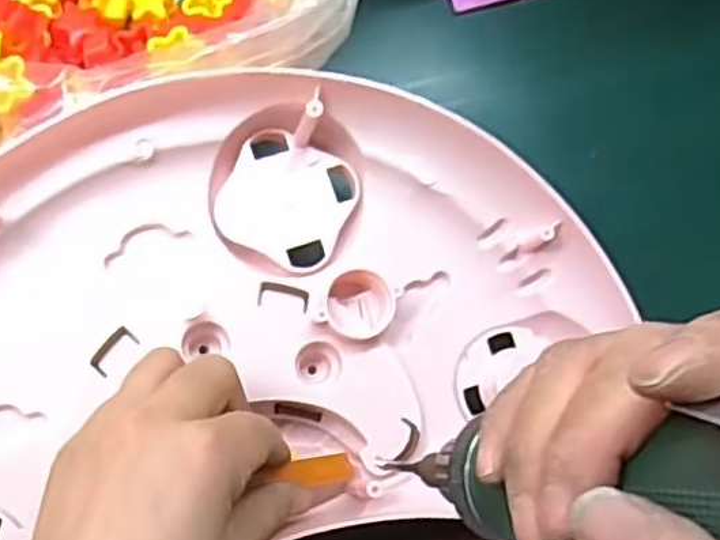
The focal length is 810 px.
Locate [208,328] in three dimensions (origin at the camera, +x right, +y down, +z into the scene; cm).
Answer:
(-6.9, 2.7, 35.4)

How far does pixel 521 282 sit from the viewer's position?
0.39 metres

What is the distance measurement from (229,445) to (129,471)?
35 mm

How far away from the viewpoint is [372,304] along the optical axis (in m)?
0.37

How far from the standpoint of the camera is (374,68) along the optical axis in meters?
0.65

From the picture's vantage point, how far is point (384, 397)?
358 mm

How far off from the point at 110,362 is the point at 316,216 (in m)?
0.11

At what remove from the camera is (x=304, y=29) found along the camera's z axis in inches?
15.13

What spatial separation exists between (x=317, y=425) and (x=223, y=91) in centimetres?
15.3

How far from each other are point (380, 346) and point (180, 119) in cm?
13.2

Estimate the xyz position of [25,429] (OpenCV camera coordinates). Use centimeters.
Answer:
(-14.5, 6.8, 32.1)

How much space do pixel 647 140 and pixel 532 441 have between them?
442mm

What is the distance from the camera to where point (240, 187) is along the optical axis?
36.9 cm

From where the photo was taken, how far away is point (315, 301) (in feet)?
1.19

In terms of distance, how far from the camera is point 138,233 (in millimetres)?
353

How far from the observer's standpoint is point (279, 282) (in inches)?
14.23

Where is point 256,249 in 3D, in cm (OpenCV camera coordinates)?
(-4.9, -0.8, 36.3)
